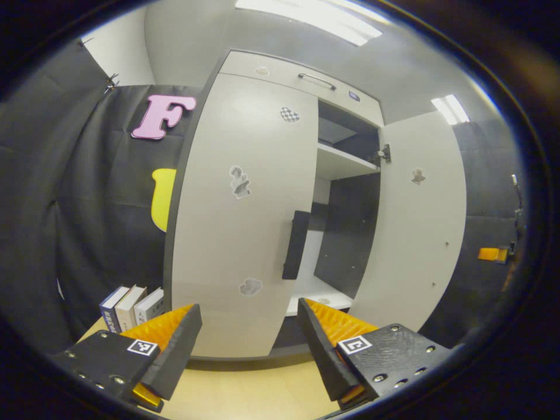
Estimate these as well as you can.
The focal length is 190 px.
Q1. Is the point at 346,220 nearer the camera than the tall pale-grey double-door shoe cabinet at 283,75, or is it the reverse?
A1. tall pale-grey double-door shoe cabinet at 283,75

